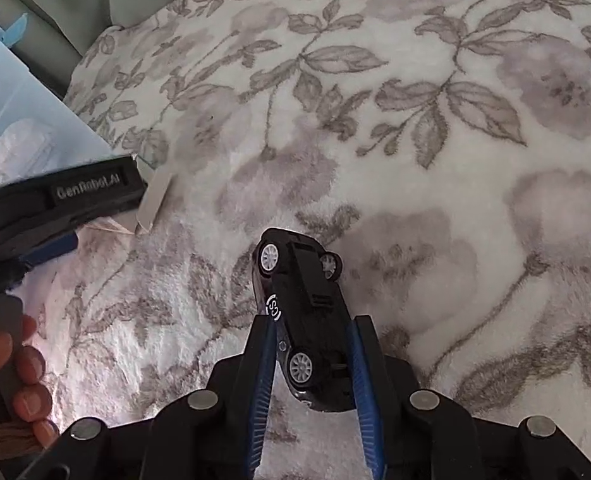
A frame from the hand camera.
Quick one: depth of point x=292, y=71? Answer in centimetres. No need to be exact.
23 centimetres.
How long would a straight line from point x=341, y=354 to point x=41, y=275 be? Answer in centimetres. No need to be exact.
~28 centimetres
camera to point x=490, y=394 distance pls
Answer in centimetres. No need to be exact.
Somewhere near 12 centimetres.
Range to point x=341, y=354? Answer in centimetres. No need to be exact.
Maybe 11 centimetres.
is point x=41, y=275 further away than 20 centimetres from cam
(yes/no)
Yes
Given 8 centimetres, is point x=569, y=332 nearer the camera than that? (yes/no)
No
